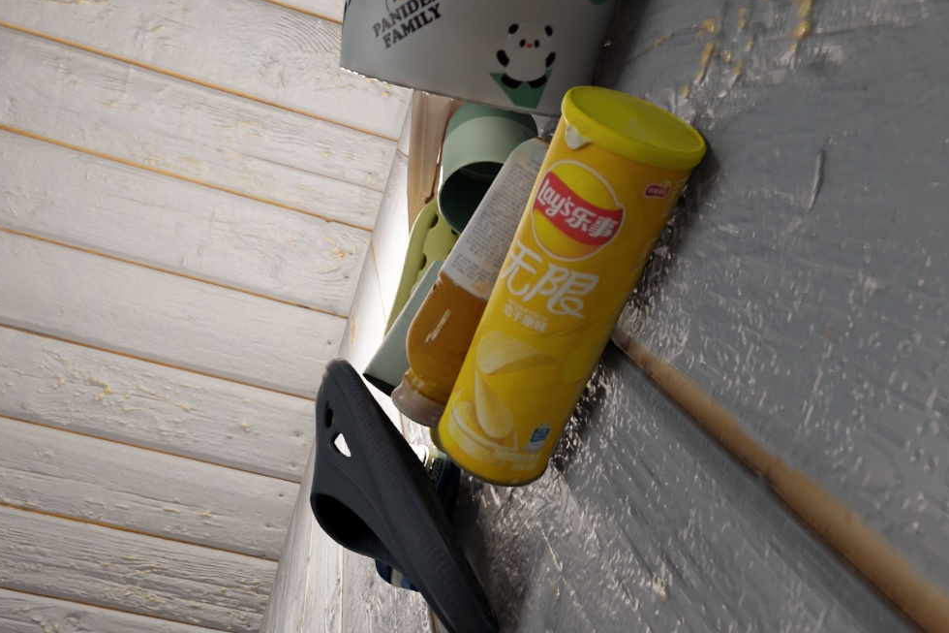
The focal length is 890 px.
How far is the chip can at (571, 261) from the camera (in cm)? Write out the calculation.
Edge pixels: (647, 102), (463, 470)
Real size across the view ~ 21.7 cm
Apparent size = sqrt((647 - 463)**2 + (470 - 102)**2) = 411 px
Depth = focal length * real size / apparent size = 890 * 21.7 / 411 = 47.0 cm
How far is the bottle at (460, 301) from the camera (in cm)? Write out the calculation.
Edge pixels: (525, 141), (412, 420)
Real size across the view ~ 18.7 cm
Apparent size = sqrt((525 - 412)**2 + (420 - 141)**2) = 301 px
Depth = focal length * real size / apparent size = 890 * 18.7 / 301 = 55.3 cm
